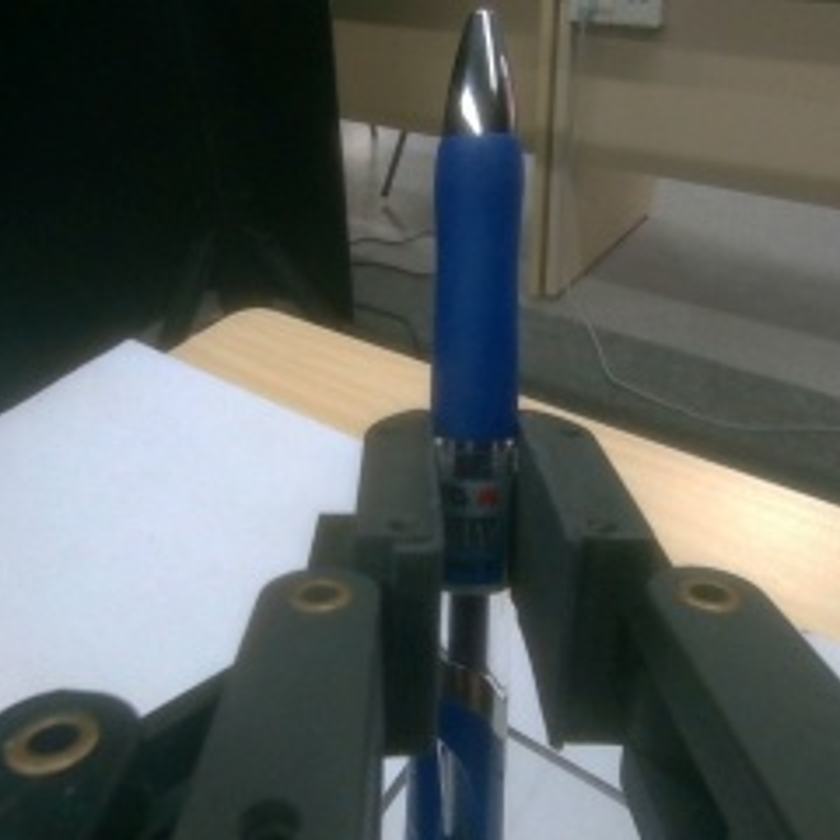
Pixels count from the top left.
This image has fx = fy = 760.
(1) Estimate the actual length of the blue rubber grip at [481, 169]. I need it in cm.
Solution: 3.3cm
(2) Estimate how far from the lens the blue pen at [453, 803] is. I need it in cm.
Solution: 8.8cm
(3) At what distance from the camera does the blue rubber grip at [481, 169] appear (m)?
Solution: 0.084m
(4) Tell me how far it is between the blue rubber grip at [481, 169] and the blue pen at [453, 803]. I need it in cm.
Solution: 7.2cm
